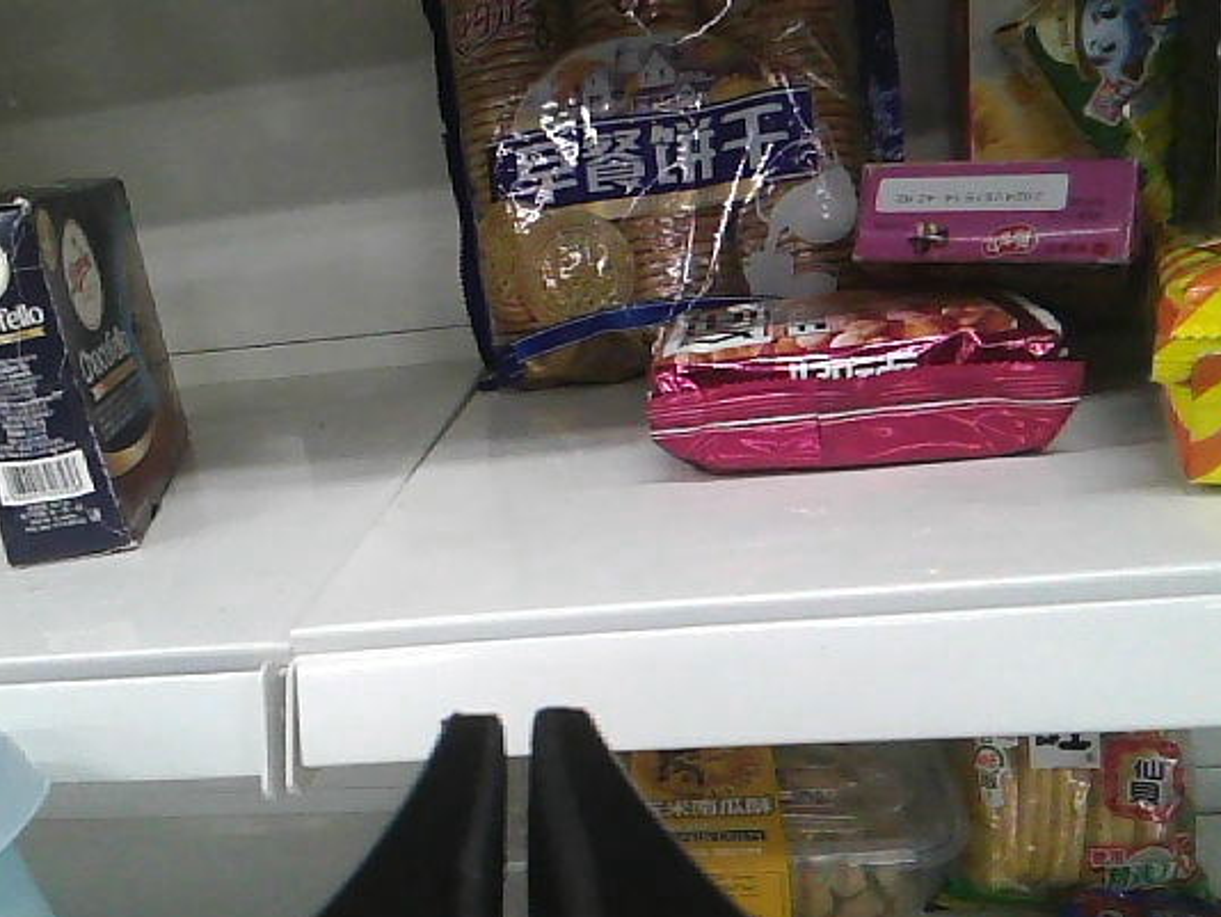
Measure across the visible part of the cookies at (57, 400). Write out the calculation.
Actual span ≈ 12.2 cm
Opposite edges: (5, 193), (97, 554)
Span in pixels = sqrt((97 - 5)^2 + (554 - 193)^2) = 373 px
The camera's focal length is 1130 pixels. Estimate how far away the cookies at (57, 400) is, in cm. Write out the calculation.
Distance from the camera = focal length * actual span / span in pixels = 1130 * 12.2 / 373 = 37.0 cm
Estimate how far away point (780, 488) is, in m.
0.348
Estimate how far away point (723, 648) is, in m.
0.268
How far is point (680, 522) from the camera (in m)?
0.333
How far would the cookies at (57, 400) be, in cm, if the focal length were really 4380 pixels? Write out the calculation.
Distance from the camera = focal length * actual span / span in pixels = 4380 * 12.2 / 373 = 143.3 cm
